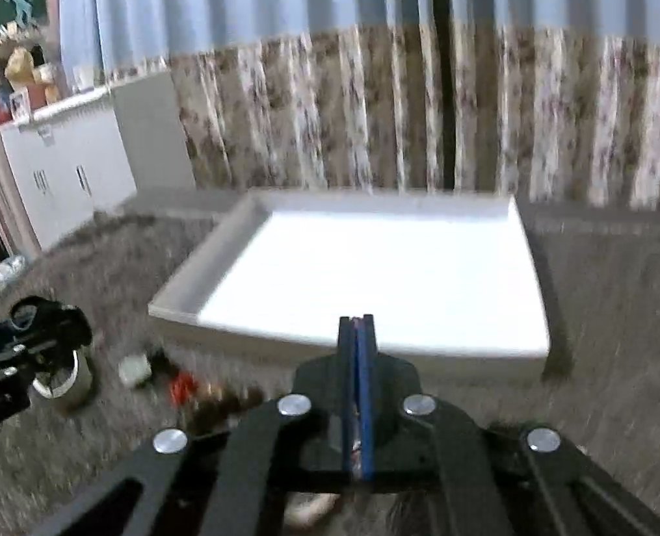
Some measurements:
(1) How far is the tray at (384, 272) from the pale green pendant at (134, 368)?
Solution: Straight line: 25.5 cm.
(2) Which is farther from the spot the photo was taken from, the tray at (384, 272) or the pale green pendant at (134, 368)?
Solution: The tray is more distant.
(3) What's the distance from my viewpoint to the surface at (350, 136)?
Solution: Roughly 158.3 cm.
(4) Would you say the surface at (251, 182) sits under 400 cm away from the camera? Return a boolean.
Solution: True
